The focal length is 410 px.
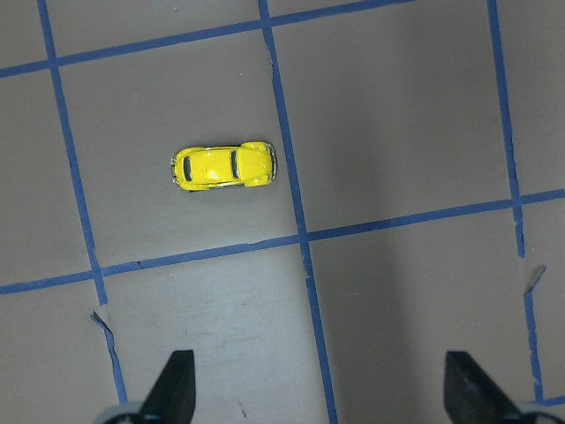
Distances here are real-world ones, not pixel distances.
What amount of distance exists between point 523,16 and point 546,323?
1.125 ft

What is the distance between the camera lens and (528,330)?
1.536 feet

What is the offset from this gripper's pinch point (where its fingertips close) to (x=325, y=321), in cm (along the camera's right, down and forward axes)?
(3.3, 6.9, 31.1)

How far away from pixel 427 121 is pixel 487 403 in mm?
382

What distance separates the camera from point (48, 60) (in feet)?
1.48

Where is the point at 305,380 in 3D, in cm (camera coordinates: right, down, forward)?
(2.2, 19.8, 47.9)

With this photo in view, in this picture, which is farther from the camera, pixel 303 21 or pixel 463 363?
pixel 303 21

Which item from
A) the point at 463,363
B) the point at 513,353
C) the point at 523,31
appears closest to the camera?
the point at 463,363

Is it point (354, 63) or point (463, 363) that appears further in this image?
point (354, 63)

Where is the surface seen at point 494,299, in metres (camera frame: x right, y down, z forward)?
(0.238, 0.100, 0.465)

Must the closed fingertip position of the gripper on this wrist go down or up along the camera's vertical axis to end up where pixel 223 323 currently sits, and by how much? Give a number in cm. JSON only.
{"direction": "down", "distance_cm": 7.2}

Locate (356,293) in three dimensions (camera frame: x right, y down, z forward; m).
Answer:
(0.080, 0.094, 0.468)

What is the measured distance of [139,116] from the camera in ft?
1.49

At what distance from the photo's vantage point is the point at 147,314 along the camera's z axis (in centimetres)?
47.5

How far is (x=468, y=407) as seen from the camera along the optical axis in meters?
0.13

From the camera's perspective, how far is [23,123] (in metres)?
0.46

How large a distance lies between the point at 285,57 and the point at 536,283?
38.0 centimetres

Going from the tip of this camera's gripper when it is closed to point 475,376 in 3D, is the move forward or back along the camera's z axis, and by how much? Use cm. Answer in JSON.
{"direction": "back", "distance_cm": 3.6}

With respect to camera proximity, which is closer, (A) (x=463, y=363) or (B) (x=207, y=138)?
(A) (x=463, y=363)

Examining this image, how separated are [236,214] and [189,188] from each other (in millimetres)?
59

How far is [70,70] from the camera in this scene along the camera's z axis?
45.1 cm

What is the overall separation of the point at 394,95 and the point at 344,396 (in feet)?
1.14

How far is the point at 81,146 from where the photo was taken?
0.46 m

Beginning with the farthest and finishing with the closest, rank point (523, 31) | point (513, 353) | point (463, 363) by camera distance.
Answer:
point (513, 353) > point (523, 31) > point (463, 363)

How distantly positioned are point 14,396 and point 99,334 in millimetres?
132

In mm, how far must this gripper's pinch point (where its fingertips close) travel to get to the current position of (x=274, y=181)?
314

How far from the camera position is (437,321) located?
0.47 m
